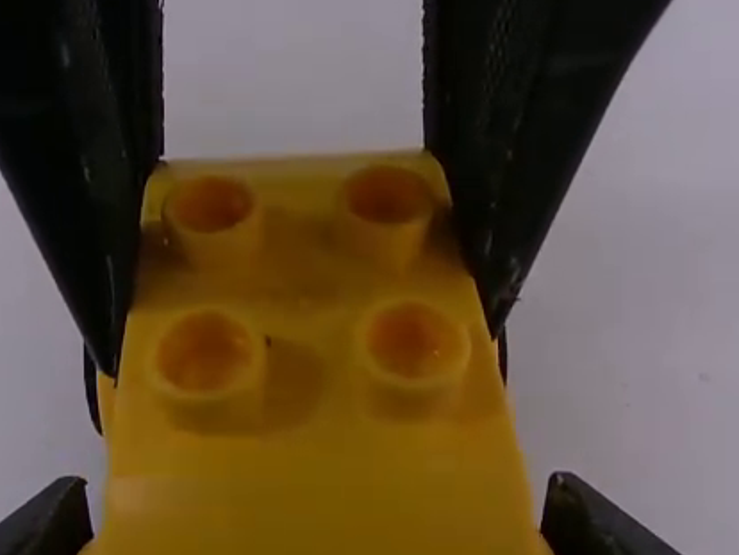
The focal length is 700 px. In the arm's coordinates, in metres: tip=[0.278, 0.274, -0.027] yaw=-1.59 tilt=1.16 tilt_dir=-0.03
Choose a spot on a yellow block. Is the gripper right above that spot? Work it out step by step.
Yellow block: pixel (304, 357)
Where the gripper would land: (319, 514)
Error right in the picture ≈ -0.002 m
Error up in the picture ≈ -0.002 m
Picture right, in the arm's axes = (cos(yaw), sin(yaw)) = (cos(-1.59), sin(-1.59)) = (-0.019, -1.000)
Picture up, in the arm's axes = (-sin(yaw), cos(yaw)) = (1.000, -0.019)
Move = error right × picture right + error up × picture up = -0.002 × (-0.019, -1.000) + (-0.002) × (1.000, -0.019) = (-0.002, 0.002) m
New position = tip + move = (0.278, 0.274) + (-0.002, 0.002) = (0.276, 0.276) m
Length of the move = √((-0.002)² + 0.002²) = 0.003 m
Lined up (within 0.02 m)? 0.003 < 0.02, so yes
